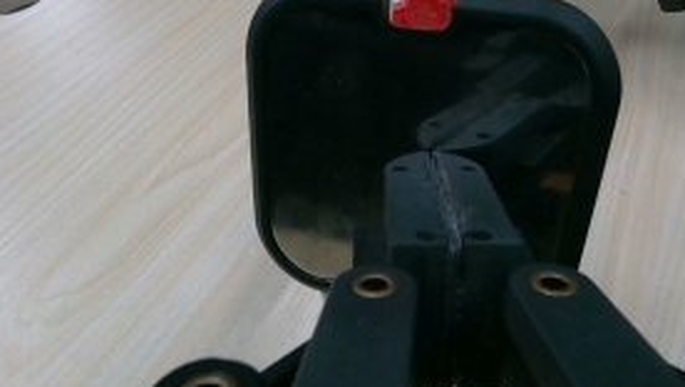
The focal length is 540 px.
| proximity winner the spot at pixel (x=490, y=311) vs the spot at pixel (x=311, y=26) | The spot at pixel (x=490, y=311). |
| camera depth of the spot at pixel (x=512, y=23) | 97 millimeters. |
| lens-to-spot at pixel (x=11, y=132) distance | 335 millimeters. |
